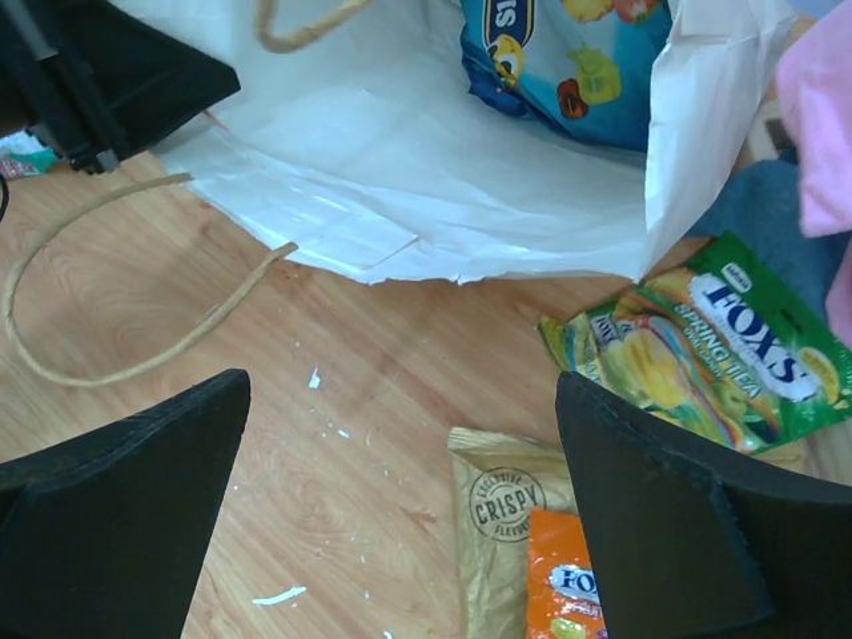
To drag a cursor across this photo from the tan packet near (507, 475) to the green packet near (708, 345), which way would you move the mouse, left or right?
right

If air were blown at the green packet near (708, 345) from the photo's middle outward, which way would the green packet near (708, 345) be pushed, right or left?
right

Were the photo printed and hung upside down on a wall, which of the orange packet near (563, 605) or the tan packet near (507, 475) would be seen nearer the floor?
the tan packet

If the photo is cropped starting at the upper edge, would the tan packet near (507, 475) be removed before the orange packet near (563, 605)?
yes

